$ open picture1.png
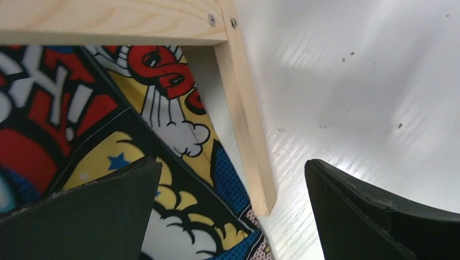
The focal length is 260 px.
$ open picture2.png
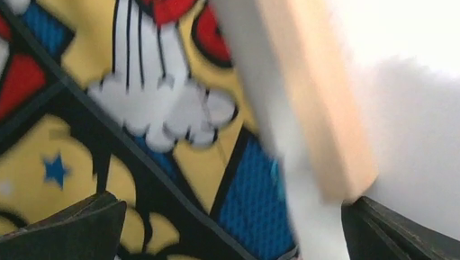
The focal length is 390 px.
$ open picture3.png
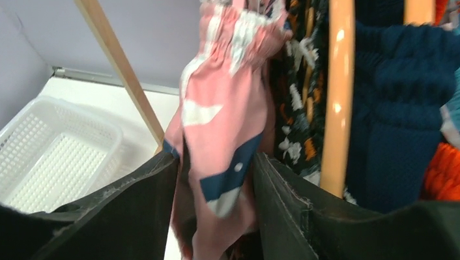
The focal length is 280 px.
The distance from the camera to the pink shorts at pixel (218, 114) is 13.4 centimeters.
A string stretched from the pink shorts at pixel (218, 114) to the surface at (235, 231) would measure 5.9 centimeters.
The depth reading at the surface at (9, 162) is 60.9 centimeters.
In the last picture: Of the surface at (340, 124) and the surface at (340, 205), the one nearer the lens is the surface at (340, 205).
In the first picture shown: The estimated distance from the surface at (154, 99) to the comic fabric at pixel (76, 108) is 5.0 centimeters.
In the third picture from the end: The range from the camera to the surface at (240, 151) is 17.7 centimeters.
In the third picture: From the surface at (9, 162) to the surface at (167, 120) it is 36.3 centimeters.
